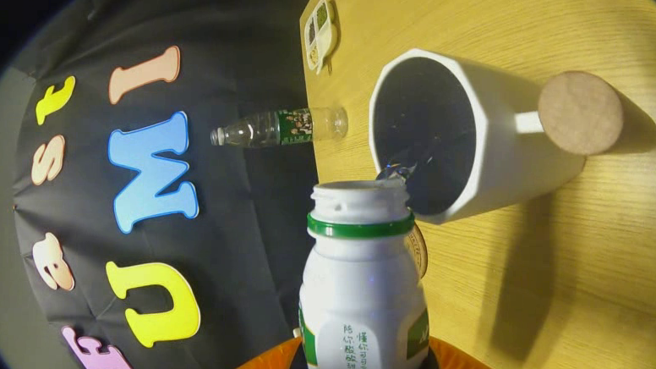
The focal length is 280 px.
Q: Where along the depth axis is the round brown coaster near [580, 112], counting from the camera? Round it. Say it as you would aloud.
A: five centimetres
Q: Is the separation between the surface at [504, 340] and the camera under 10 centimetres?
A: no
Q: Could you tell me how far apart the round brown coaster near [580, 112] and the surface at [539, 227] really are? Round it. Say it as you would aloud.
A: fifteen centimetres
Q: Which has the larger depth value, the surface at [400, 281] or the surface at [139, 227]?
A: the surface at [139, 227]
